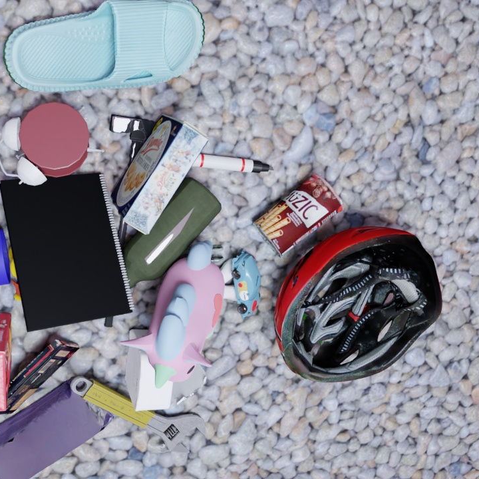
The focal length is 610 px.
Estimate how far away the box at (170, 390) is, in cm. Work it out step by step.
Edge pixels: (124, 378), (206, 378)
Real size ≈ 12.7 cm
Apparent size = 206 − 124 = 82 px
Depth = focal length × real size ÷ apparent size = 610 × 12.7 ÷ 82 = 94.5 cm
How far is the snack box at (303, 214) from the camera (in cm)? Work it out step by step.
Edge pixels: (265, 240), (333, 188)
Real size ≈ 13.1 cm
Apparent size = √((333 − 265)² + (240 − 188)²) = 86 px
Depth = focal length × real size ÷ apparent size = 610 × 13.1 ÷ 86 = 92.9 cm
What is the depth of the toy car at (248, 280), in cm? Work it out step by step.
Edge pixels: (241, 250), (253, 313)
Real size ≈ 10.0 cm
Apparent size = √((253 − 241)² + (313 − 250)²) = 64 px
Depth = focal length × real size ÷ apparent size = 610 × 10.0 ÷ 64 = 95.3 cm
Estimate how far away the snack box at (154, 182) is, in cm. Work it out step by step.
Edge pixels: (188, 124), (124, 222)
Real size ≈ 15.7 cm
Apparent size = √((188 − 124)² + (222 − 124)²) = 117 px
Depth = focal length × real size ÷ apparent size = 610 × 15.7 ÷ 117 = 81.9 cm
